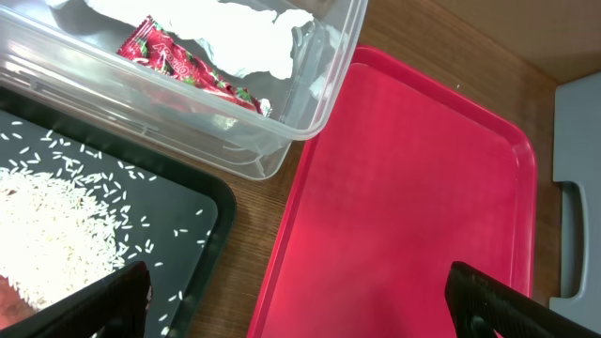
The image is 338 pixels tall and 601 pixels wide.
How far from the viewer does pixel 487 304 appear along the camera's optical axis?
75 millimetres

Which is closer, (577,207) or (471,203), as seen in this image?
(471,203)

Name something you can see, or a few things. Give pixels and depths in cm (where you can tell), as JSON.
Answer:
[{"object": "black tray", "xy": [215, 203], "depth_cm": 25.8}, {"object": "clear tub", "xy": [323, 103]}]

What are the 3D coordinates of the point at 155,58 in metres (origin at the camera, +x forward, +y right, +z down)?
(0.252, -0.122, -0.093)

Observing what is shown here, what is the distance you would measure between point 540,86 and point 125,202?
1.848ft

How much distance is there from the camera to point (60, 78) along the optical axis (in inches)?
9.19

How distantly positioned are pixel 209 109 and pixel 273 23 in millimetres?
155

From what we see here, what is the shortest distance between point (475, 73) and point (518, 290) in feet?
0.909

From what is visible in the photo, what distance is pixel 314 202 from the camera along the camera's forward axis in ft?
0.953

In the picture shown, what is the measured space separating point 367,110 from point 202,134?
176mm

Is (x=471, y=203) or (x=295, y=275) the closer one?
(x=295, y=275)

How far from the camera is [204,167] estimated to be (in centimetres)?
26.4

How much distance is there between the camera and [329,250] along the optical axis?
0.286 metres

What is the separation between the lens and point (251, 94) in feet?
0.928

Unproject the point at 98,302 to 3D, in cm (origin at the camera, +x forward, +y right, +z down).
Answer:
(7.1, -4.8, 3.1)

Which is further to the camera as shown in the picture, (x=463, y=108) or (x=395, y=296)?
(x=463, y=108)

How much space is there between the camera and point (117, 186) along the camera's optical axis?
0.777ft

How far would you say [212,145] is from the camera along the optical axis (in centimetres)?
26.7
